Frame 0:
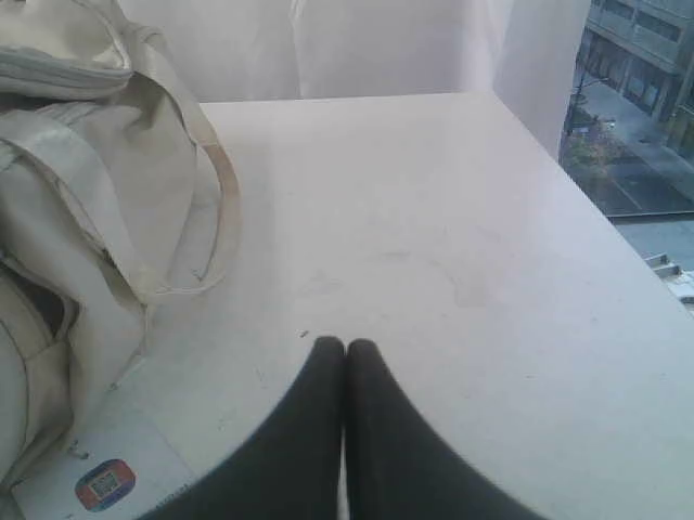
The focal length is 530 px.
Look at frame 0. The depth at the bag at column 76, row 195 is 25.5 cm.
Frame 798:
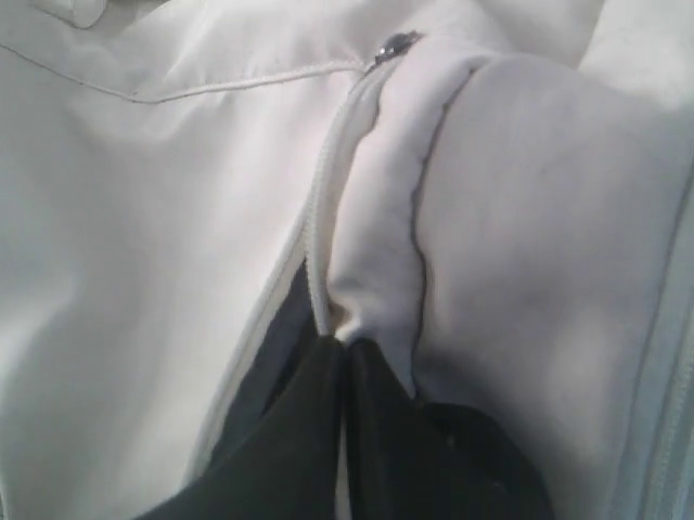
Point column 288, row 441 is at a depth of 7.6 cm.
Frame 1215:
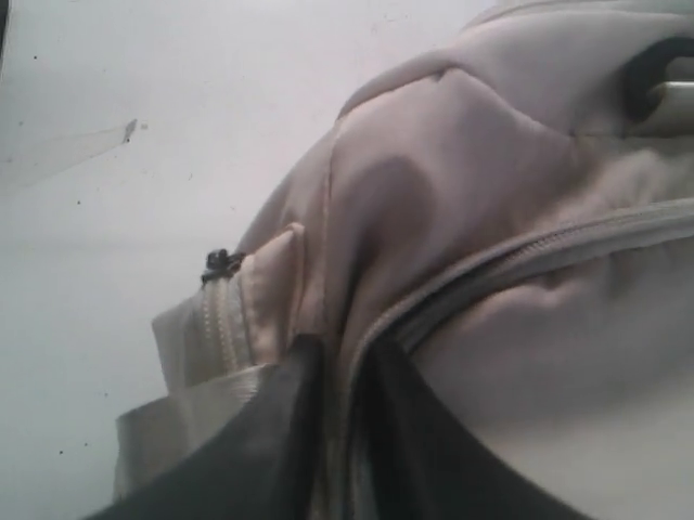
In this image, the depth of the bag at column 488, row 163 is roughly 13.6 cm.
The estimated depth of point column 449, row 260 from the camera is 12.5 cm.
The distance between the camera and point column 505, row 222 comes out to 13.7 cm.
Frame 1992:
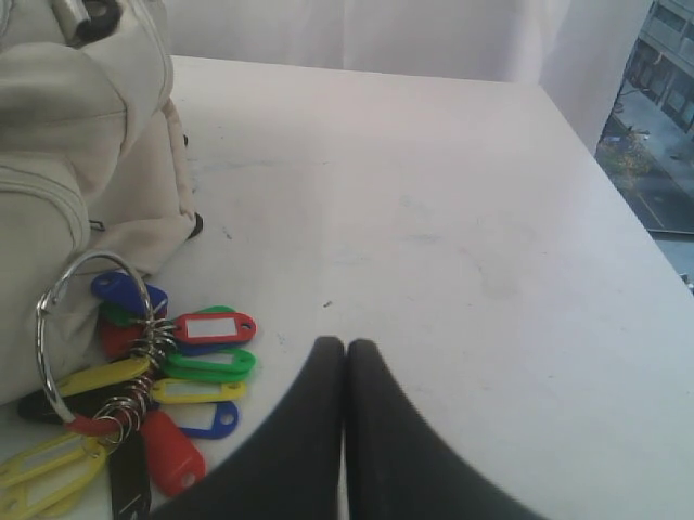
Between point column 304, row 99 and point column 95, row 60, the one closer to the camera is point column 95, row 60.
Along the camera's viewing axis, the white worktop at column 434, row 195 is 46.2 cm out.
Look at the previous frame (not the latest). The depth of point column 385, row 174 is 12.1 cm.
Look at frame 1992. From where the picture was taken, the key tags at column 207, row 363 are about 29.7 cm away.
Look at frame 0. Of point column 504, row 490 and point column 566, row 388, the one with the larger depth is point column 566, row 388.
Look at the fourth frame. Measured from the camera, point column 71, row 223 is 24.1 cm away.
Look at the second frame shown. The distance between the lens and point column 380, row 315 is 11.4 cm.
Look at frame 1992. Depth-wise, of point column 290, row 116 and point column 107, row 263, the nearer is point column 107, row 263.
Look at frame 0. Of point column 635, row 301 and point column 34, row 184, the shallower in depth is point column 34, row 184.
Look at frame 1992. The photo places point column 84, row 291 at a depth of 28.0 cm.
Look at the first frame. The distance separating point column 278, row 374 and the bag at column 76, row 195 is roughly 14.9 cm.
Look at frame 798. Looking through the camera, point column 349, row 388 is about 9.9 cm away.
